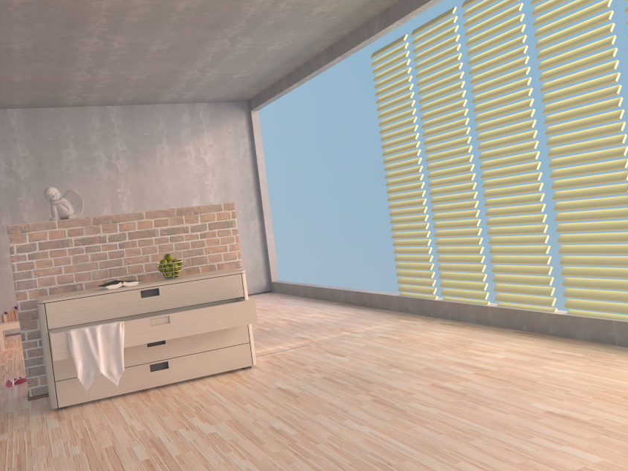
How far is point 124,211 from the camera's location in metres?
7.81

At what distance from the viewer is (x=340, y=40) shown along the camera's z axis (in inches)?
235

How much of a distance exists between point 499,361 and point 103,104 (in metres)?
5.78

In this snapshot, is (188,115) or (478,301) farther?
(188,115)

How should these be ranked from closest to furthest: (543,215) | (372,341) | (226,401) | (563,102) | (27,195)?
1. (226,401)
2. (563,102)
3. (543,215)
4. (372,341)
5. (27,195)

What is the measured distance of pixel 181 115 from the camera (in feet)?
26.6

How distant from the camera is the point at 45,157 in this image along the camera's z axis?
7480mm

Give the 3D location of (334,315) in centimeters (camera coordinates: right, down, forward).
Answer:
(18, 71, 584)

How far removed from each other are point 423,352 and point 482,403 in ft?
3.75

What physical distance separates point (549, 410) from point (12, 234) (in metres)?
3.15

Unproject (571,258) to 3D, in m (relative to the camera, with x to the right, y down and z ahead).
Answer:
(1.51, 0.13, 3.80)

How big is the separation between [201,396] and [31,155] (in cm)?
493

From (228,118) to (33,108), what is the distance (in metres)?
2.24

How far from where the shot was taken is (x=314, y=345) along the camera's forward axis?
4.60 m

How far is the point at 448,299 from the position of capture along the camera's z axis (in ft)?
16.3

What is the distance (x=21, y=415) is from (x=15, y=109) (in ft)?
15.5

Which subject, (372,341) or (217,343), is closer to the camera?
(217,343)

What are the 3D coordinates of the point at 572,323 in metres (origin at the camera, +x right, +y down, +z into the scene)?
(1.51, 0.51, 3.79)

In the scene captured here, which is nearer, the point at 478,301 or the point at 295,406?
the point at 295,406

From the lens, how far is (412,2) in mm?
4876

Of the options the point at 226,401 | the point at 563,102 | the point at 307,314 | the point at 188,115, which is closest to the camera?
the point at 226,401

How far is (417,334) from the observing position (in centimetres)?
453

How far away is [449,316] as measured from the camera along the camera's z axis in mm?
4928
